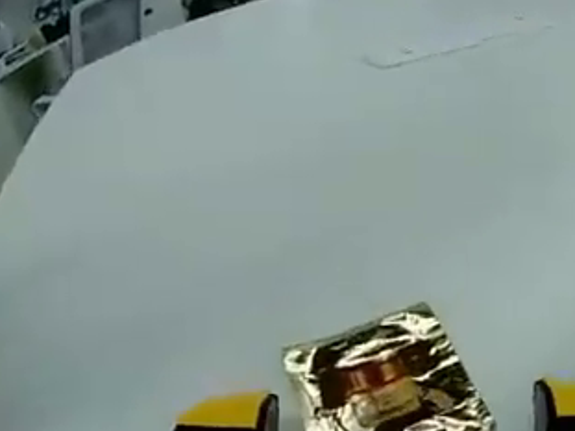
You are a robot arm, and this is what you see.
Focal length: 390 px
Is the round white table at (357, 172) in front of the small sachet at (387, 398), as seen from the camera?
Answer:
No.
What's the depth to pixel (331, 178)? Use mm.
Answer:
236 mm.
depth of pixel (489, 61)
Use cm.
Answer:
32 cm.
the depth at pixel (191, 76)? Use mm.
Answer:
463 mm.
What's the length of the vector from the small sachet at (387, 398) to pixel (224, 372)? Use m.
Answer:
0.07 m.
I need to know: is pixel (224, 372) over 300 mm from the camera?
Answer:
No.
